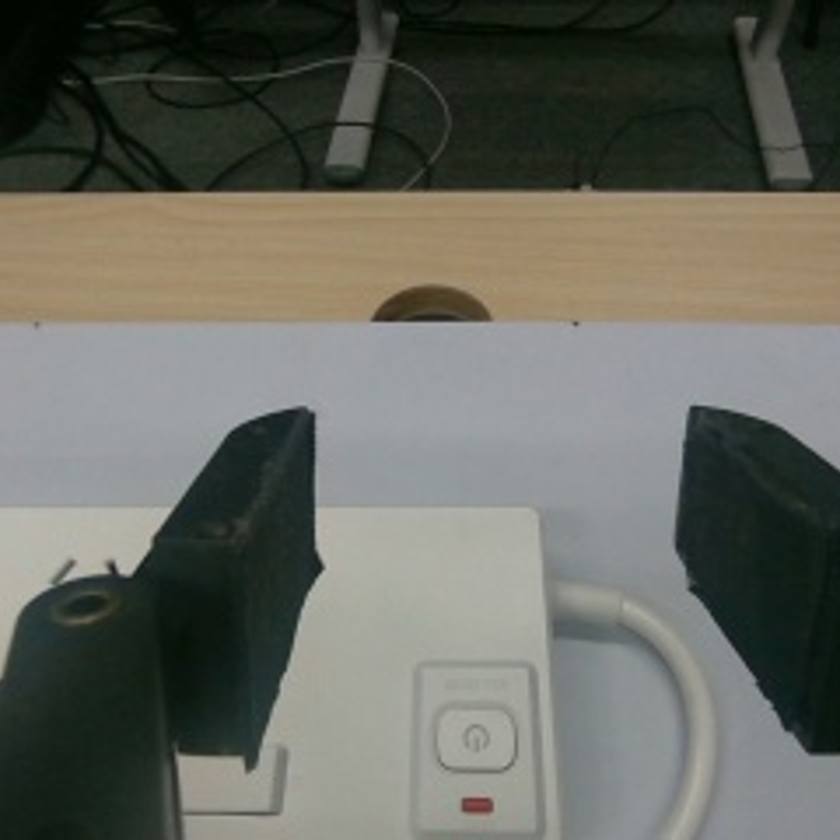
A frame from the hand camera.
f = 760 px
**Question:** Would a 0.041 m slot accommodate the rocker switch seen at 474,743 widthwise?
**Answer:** Yes

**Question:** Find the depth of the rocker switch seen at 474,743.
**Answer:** Depth: 172 mm.

